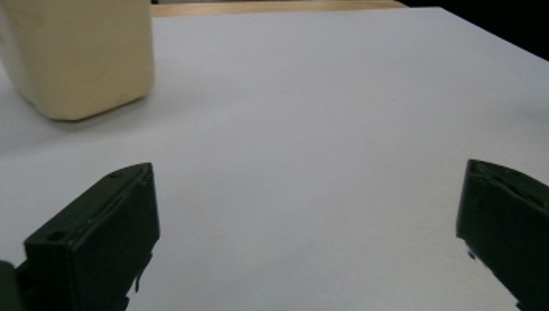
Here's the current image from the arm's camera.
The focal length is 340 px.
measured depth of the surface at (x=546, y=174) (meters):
0.280
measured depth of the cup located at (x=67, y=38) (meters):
0.192
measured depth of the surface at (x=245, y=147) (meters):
0.244
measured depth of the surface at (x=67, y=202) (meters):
0.185
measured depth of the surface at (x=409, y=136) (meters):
0.288
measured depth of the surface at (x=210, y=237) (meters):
0.184
